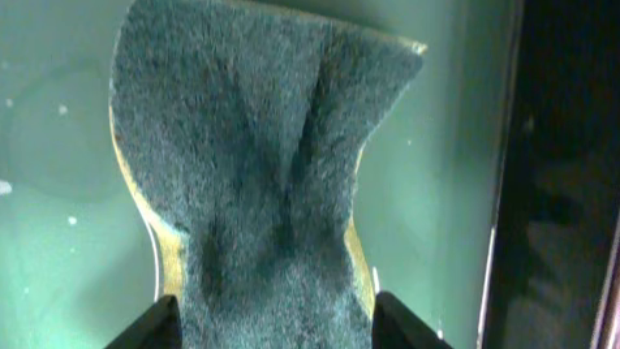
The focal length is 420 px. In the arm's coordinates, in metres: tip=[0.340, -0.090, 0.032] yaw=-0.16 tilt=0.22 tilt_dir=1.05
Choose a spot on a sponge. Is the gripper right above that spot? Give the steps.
Sponge: at (257, 86)
Spot straight below the gripper: (272, 290)
Offset right in the picture ≈ -0.004 m
Offset up in the picture ≈ 0.050 m
Picture right, in the arm's axes = (cos(yaw), sin(yaw)) = (cos(-0.16), sin(-0.16)) = (0.987, -0.159)
Picture up, in the arm's axes = (-sin(yaw), cos(yaw)) = (0.159, 0.987)
Move = offset right × picture right + offset up × picture up = -0.004 × (0.987, -0.159) + 0.050 × (0.159, 0.987) = (0.004, 0.050) m
New position = tip + move = (0.340, -0.090) + (0.004, 0.050) = (0.344, -0.040) m
Distance to move = √(0.004² + 0.050²) = 0.050 m
Lined up (within 0.02 m)? 0.050 ≥ 0.02, so no
